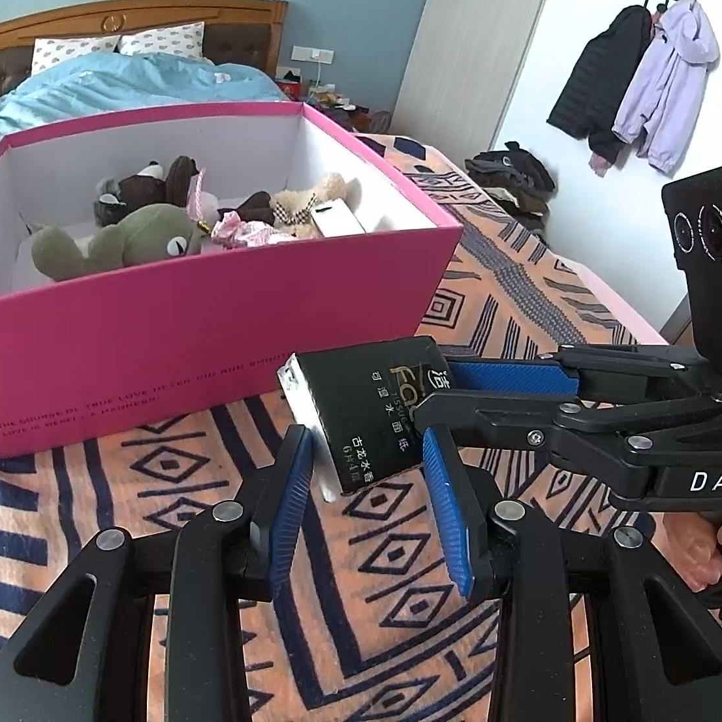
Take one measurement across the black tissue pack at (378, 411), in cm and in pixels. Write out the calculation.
True span ~ 4.2 cm
Opposite edges: (352, 346), (403, 470)
Span in the image = sqrt((403 - 352)**2 + (470 - 346)**2) = 134 px
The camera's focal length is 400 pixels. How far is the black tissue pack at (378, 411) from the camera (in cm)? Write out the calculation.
Depth = focal length * true span / span in the image = 400 * 4.2 / 134 = 12.5 cm
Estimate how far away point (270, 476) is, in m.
0.089
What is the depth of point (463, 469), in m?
0.093
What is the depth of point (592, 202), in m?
1.345
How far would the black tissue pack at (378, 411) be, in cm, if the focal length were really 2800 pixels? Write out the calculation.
Depth = focal length * true span / span in the image = 2800 * 4.2 / 134 = 87.8 cm
